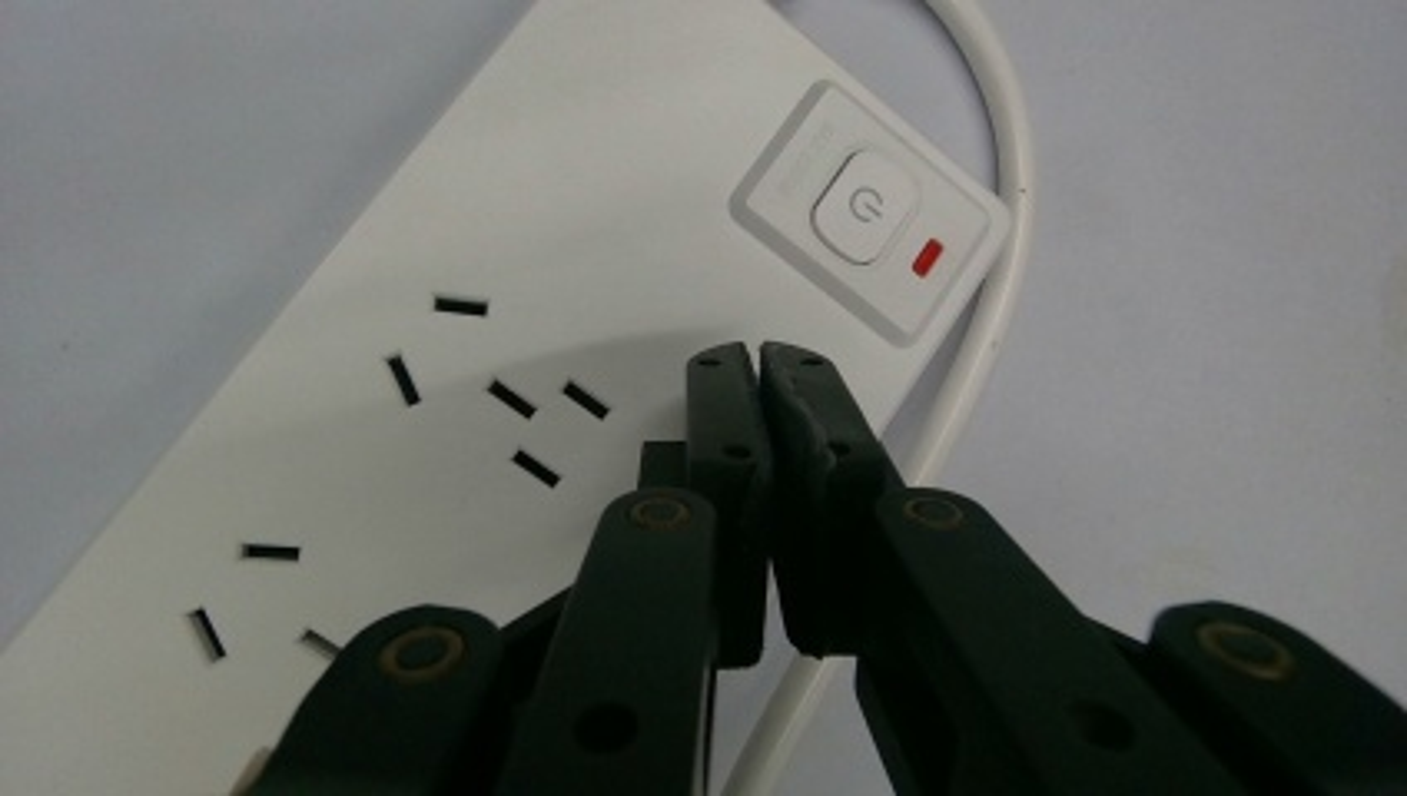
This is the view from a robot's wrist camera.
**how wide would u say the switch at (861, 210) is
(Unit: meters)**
0.018

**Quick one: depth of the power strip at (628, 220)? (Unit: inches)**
4.4

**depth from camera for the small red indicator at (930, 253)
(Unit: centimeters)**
12.0

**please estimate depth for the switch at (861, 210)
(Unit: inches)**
4.6

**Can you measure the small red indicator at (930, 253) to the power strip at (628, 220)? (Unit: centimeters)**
5.0

